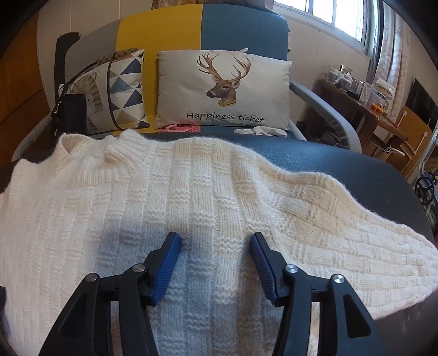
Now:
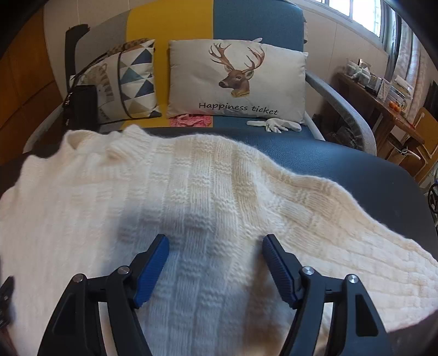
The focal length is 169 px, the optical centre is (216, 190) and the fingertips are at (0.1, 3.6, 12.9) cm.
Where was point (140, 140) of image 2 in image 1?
[138, 143]
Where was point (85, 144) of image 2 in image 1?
[79, 148]
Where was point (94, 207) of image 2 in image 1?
[92, 210]
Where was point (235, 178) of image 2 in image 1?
[235, 177]
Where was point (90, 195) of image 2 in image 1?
[87, 198]
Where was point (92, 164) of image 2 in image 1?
[89, 167]
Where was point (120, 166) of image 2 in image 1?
[119, 169]
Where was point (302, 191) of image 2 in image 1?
[298, 186]
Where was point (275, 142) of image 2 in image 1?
[269, 144]
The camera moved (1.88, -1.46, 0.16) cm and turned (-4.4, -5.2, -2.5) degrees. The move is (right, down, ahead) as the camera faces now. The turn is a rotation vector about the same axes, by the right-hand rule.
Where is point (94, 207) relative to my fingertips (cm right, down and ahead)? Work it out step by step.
In image 1: (92, 210)
Lens distortion: too large to triangulate
Estimated depth ~ 13.2 cm
Right of the camera ~ -11.8 cm
Down from the camera ~ 1.6 cm
From the fingertips = (right, down, depth) - fingertips = (-11.8, 1.6, 13.2) - (0.1, 3.6, 12.9) = (-11.9, -2.0, 0.3) cm
Is that point where the fingertips would close? no
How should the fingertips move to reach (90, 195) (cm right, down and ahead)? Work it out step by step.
In image 1: (87, 198)
Lens distortion: too large to triangulate
Estimated depth ~ 13.8 cm
Right of the camera ~ -12.9 cm
Down from the camera ~ 0.5 cm
From the fingertips = (right, down, depth) - fingertips = (-12.9, 0.5, 13.8) - (0.1, 3.6, 12.9) = (-13.0, -3.1, 0.9) cm
Is that point where the fingertips would close? no
